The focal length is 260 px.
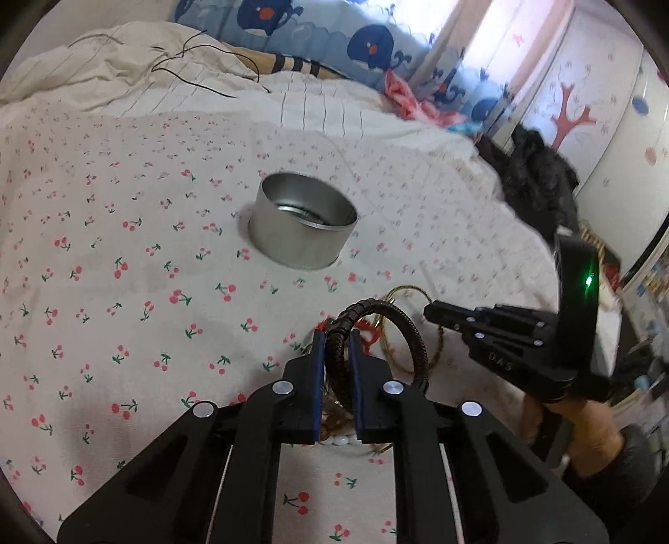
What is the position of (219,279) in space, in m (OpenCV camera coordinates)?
(-0.087, 0.005, 0.187)

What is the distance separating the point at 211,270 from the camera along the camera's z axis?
18.8 centimetres

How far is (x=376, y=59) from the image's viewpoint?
2.693ft

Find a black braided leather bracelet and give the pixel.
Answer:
[412,335]

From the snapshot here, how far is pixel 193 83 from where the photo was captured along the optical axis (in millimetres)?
446

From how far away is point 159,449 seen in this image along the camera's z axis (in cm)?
4.5

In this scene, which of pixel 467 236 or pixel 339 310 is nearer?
pixel 339 310

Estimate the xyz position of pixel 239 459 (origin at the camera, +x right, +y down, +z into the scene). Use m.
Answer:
(-0.022, 0.045, 0.047)

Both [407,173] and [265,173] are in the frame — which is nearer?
[265,173]

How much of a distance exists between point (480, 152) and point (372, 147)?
30.42 inches

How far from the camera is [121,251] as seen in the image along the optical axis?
0.158 meters

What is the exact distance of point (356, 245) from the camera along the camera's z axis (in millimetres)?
288

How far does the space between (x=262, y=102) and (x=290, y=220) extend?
0.461 m

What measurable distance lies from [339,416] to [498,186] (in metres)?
0.992

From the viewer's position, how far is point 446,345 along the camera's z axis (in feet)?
0.763

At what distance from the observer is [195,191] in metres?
0.237

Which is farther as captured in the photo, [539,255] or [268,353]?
[539,255]

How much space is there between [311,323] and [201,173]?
0.702 ft
